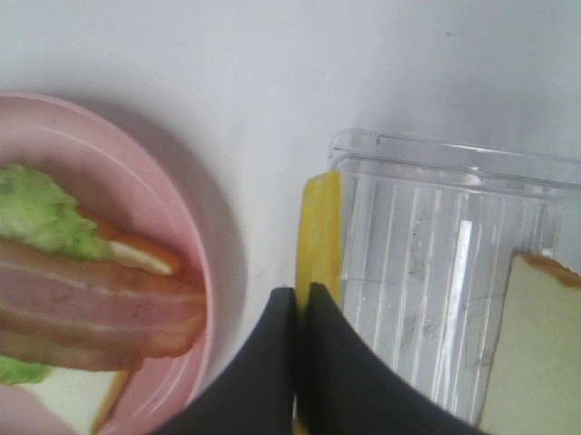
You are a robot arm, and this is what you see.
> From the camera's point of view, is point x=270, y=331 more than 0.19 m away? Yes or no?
no
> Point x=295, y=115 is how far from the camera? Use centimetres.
~24.8 cm
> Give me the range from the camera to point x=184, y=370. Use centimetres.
~24.4 cm
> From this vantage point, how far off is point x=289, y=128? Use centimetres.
~24.8 cm
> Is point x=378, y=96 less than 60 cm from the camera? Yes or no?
yes
